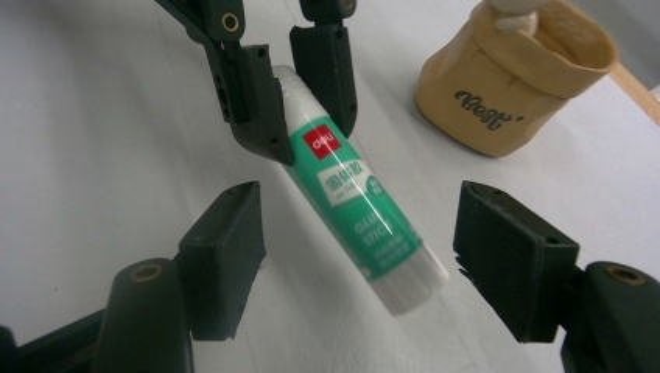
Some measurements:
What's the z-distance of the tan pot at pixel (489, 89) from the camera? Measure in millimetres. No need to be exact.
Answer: 187 mm
